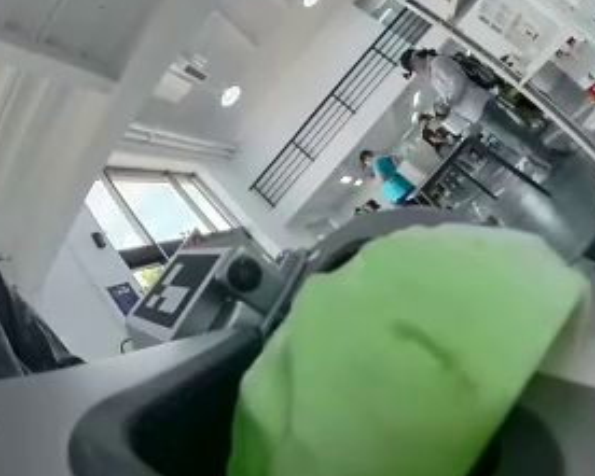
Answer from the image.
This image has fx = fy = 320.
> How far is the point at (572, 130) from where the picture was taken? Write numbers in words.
one hundred four centimetres
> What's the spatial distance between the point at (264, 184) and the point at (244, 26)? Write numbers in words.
three hundred forty-four centimetres
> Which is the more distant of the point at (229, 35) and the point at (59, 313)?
the point at (229, 35)
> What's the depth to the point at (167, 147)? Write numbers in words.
five hundred eighty-three centimetres
